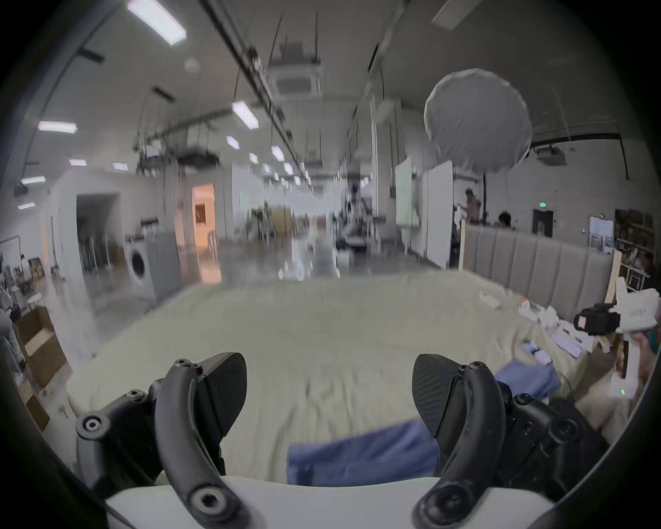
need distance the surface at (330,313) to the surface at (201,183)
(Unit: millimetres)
8236 millimetres
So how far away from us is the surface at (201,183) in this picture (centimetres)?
626.0 centimetres
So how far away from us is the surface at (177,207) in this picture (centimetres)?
594.3 centimetres
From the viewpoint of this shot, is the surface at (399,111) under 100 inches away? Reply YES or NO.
NO
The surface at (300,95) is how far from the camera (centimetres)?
279.0 centimetres
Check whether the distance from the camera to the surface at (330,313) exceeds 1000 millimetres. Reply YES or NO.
NO
